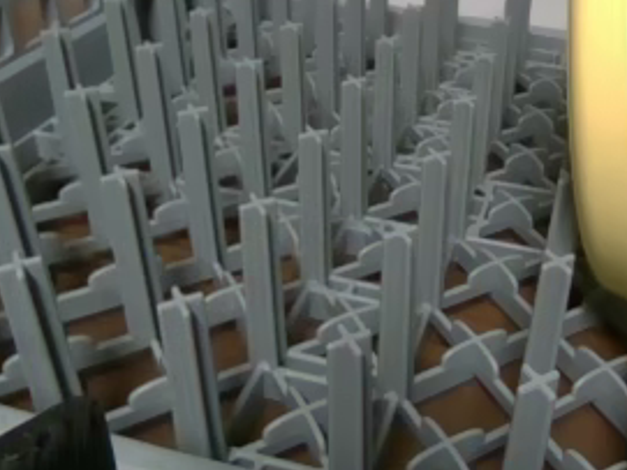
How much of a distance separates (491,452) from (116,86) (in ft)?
1.08

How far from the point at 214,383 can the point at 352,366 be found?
0.191 feet

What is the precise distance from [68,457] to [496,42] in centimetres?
45.5

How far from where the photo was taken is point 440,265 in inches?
13.12

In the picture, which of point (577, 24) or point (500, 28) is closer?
point (577, 24)

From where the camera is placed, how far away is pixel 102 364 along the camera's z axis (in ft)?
1.08

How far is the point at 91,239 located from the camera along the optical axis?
387mm

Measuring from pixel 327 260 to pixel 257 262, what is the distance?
0.06 metres

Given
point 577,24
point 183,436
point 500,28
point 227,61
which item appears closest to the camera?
point 577,24

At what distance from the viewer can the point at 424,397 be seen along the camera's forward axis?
0.997ft

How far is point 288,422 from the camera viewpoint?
28.3cm

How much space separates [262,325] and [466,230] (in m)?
0.13

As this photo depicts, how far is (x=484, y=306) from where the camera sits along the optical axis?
0.35m

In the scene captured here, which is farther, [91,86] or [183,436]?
[91,86]

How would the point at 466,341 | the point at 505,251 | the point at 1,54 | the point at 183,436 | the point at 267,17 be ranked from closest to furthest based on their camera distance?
the point at 183,436
the point at 466,341
the point at 505,251
the point at 1,54
the point at 267,17

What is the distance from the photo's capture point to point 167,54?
520 mm

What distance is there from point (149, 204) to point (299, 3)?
0.857 feet

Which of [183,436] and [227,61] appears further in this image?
[227,61]

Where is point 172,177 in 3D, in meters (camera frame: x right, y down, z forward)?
(-0.075, -0.032, 0.428)

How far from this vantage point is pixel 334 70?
1.706 feet

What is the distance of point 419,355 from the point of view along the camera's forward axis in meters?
0.32

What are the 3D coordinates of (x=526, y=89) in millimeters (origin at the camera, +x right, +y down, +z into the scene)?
(151, -104, 514)

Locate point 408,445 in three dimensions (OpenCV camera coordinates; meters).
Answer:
(0.036, 0.078, 0.282)
